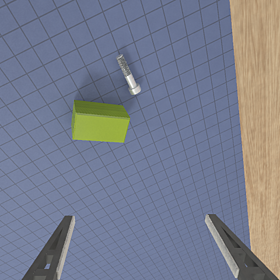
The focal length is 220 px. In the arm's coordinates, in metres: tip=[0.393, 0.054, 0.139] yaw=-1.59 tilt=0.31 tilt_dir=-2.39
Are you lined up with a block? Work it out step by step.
Block: at (99, 122)
Where the gripper would land: (102, 117)
Error right in the image ~ -0.003 m
Error up in the image ~ -0.004 m
Image right, in the arm's axes = (cos(yaw), sin(yaw)) = (cos(-1.59), sin(-1.59)) = (-0.019, -1.000)
Image up, in the arm's axes = (-sin(yaw), cos(yaw)) = (1.000, -0.019)
Move = error right * image right + error up * image up = -0.003 * (-0.019, -1.000) + (-0.004) * (1.000, -0.019) = (-0.004, 0.003) m
Goal = tip + move = (0.393, 0.054) + (-0.004, 0.003) = (0.389, 0.057) m
Length of the move = sqrt((-0.004)**2 + 0.003**2) = 0.005 m
Lined up (within 0.02 m)? 0.005 < 0.02, so yes
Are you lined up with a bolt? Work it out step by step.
Bolt: at (128, 75)
Where the gripper would land: (102, 117)
Error right in the image ~ 0.032 m
Error up in the image ~ 0.031 m
Image right, in the arm's axes = (cos(yaw), sin(yaw)) = (cos(-1.59), sin(-1.59)) = (-0.019, -1.000)
Image up, in the arm's axes = (-sin(yaw), cos(yaw)) = (1.000, -0.019)
Move = error right * image right + error up * image up = 0.032 * (-0.019, -1.000) + 0.031 * (1.000, -0.019) = (0.030, -0.033) m
Goal = tip + move = (0.393, 0.054) + (0.030, -0.033) = (0.423, 0.021) m
Length of the move = sqrt(0.030**2 + (-0.033)**2) = 0.045 m
Lined up (within 0.02 m)? 0.045 >= 0.02, so no
